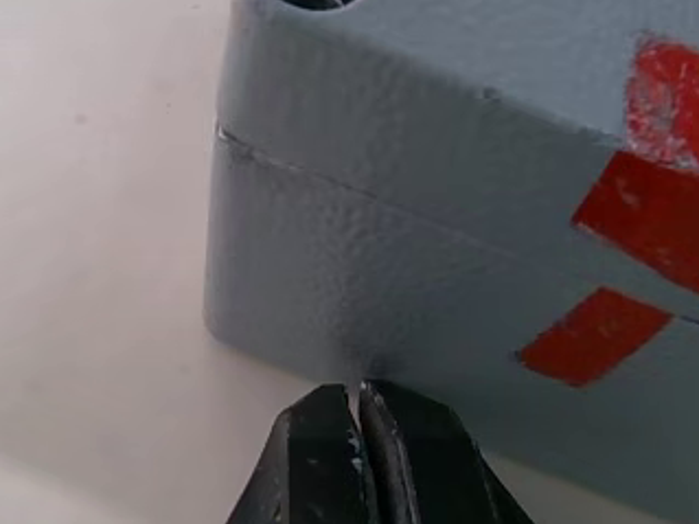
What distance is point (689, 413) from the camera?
3.26 inches

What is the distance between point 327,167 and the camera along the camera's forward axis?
6.8 centimetres

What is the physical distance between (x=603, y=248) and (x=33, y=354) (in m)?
0.069

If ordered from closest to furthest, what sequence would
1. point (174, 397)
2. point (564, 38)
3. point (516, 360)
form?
point (564, 38)
point (516, 360)
point (174, 397)

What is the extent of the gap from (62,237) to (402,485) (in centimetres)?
6.2

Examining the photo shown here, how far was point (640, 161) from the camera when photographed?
2.36 inches

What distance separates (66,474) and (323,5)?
0.063 meters

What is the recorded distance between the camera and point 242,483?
102 millimetres

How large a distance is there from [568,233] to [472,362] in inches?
0.85

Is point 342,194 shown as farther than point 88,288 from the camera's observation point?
No

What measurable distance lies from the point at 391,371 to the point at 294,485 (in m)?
0.025

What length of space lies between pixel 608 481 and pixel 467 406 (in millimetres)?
21

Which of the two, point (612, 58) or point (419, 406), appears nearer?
point (612, 58)

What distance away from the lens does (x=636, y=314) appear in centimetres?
7.5

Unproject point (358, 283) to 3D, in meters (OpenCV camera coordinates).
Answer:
(0.001, 0.002, 0.079)

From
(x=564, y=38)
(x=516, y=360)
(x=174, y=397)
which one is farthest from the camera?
(x=174, y=397)

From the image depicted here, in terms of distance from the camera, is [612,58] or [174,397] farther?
[174,397]

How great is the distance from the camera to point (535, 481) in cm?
10.3

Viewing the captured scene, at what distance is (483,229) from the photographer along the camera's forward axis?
6.9cm

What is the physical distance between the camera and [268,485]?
2.89 inches

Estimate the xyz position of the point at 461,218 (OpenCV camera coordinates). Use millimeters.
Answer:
(8, -3, 68)

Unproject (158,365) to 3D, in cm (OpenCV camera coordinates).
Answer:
(-2.4, 1.3, 10.7)

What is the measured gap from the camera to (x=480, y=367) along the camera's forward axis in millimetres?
86
